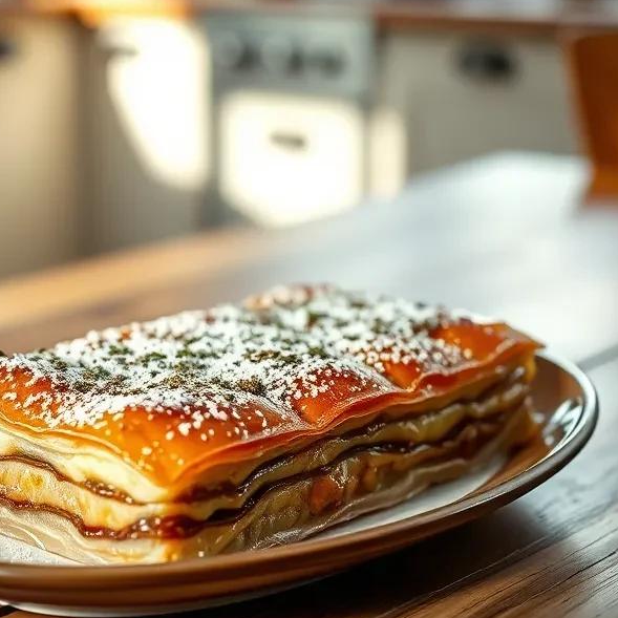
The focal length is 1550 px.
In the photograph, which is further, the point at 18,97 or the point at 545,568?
the point at 18,97

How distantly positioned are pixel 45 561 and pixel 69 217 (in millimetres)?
3264

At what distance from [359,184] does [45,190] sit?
2.75ft

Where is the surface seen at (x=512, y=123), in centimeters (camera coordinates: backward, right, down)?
(-319, 42, -38)

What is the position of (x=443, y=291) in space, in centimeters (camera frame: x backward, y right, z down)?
(-130, 11, -2)

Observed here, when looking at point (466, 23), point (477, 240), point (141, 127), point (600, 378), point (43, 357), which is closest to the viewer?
point (43, 357)

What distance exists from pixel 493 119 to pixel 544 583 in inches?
99.9

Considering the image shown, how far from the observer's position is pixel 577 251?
1470mm

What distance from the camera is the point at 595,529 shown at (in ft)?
2.69

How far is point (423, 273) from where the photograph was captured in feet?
4.46

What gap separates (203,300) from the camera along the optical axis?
1.26 metres

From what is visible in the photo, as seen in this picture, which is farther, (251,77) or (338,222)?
(251,77)

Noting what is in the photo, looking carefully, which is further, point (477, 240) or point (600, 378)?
point (477, 240)

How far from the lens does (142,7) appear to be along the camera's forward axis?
3.61 m

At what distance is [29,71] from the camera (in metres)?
3.66

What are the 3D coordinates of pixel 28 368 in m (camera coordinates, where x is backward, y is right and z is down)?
(-0.75, -0.14, 0.03)

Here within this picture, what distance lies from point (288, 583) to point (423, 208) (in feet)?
3.25

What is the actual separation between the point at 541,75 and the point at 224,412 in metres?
2.53

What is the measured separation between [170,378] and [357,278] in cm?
60

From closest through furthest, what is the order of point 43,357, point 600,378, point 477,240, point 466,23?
point 43,357 → point 600,378 → point 477,240 → point 466,23

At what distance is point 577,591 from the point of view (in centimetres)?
74

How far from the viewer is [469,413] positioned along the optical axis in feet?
2.73

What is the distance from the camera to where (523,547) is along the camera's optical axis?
79 cm
